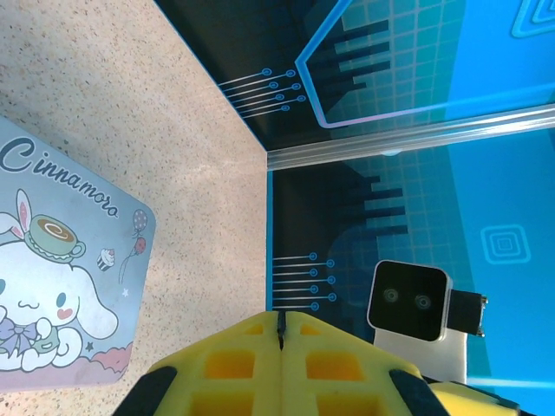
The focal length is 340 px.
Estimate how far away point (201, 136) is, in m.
0.53
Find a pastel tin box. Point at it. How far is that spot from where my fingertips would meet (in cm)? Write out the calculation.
Where the fingertips would meet: at (282, 331), depth ≈ 9.3 cm
Pastel tin box: at (75, 236), depth ≈ 20.5 cm
Ahead = object depth - fingertip depth = 20.5 - 9.3 = 11.2 cm
Right of the fingertips ≈ -12.5 cm
Down from the fingertips ≈ -1.7 cm
Distance = √(ahead² + right² + down²) = √(11.2² + (-12.5)² + (-1.7)²) = 16.9 cm
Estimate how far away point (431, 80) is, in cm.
62.4
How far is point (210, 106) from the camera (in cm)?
56.3
